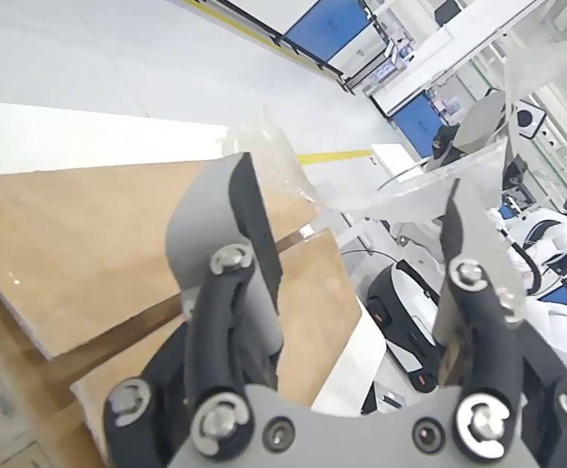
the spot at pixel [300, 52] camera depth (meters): 4.0
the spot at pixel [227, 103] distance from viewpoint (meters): 2.2
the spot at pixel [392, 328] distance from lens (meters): 1.8
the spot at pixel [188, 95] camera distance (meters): 1.9
